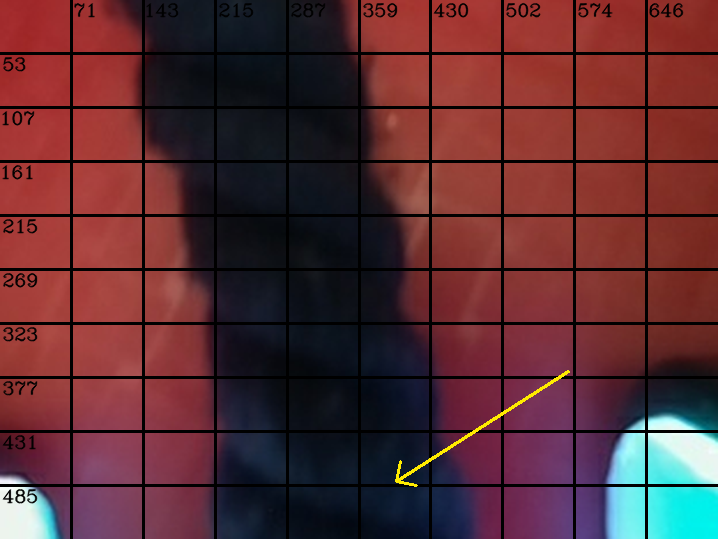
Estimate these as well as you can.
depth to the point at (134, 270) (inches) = 2.8
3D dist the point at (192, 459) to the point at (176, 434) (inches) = 0.1
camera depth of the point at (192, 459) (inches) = 2.8
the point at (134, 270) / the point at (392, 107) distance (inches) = 1.1
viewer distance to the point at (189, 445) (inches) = 2.8
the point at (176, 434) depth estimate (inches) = 2.8
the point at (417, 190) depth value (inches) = 2.8
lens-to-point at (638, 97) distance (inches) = 2.9
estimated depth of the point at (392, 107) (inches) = 2.8
